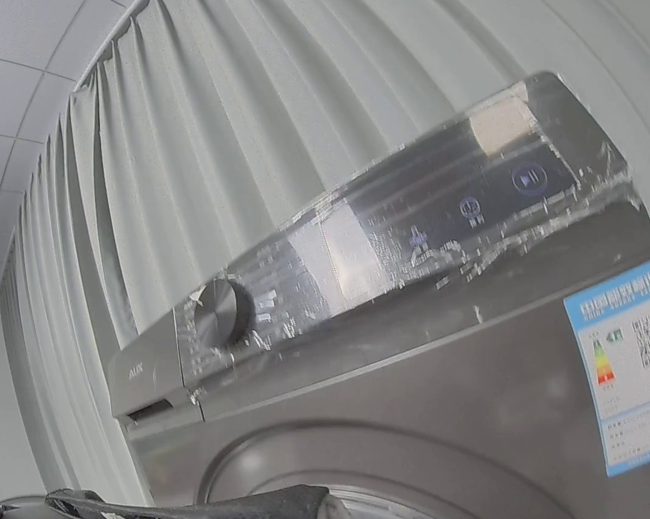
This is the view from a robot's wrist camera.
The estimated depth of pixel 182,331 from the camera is 29.5 cm.
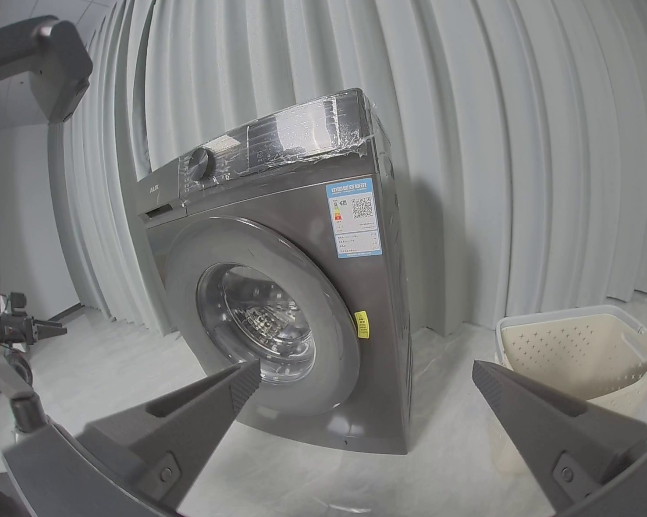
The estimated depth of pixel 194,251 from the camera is 45.0 cm.
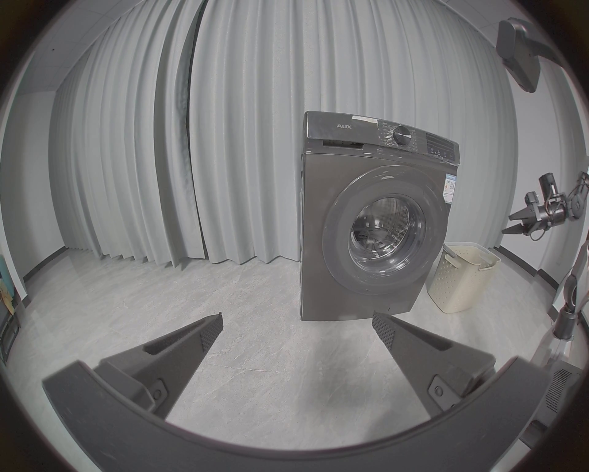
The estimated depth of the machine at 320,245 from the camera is 53.5 cm.
